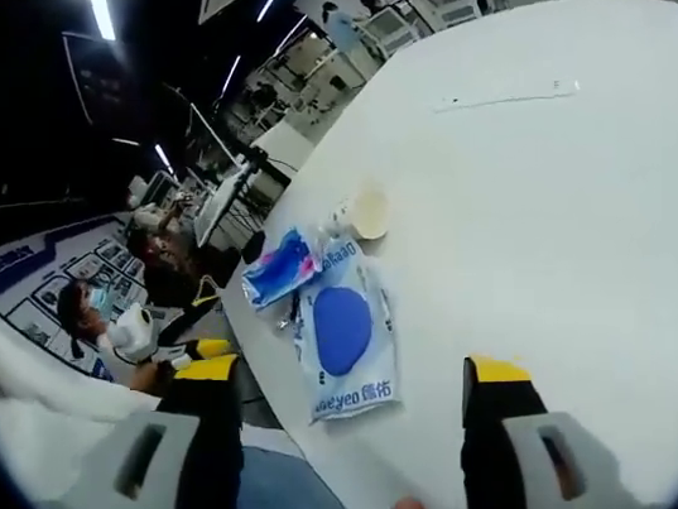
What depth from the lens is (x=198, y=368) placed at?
3.63 inches

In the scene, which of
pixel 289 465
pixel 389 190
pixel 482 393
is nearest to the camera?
pixel 482 393

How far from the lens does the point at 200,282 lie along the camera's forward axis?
5.666 feet

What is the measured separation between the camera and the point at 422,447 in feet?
0.581

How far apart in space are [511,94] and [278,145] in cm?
204.0

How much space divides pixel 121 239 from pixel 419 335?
543.6 cm

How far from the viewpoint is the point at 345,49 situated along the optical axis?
2.862 meters

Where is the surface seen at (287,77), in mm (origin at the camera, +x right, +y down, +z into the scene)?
(-1102, -3628, 4544)

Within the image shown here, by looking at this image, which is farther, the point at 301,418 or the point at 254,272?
the point at 254,272

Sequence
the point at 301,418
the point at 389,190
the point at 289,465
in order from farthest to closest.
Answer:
the point at 389,190 → the point at 301,418 → the point at 289,465

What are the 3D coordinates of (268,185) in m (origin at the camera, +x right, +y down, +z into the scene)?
(-0.602, -0.584, 2.149)

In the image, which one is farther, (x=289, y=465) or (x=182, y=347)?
(x=182, y=347)

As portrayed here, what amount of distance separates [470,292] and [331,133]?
72.5 centimetres

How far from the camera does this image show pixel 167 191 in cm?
441.7

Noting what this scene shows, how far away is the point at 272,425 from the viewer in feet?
1.049

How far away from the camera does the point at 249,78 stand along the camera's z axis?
4.393 meters

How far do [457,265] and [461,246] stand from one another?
0.023 meters

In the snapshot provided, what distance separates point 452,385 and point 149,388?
0.411 m

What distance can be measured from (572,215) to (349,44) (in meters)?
3.820

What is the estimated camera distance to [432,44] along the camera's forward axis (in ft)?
2.167

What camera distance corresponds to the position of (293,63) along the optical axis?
171.00 inches

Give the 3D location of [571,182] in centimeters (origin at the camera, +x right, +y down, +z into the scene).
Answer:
(23.4, -6.9, 18.4)

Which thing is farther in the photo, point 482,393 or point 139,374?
point 139,374
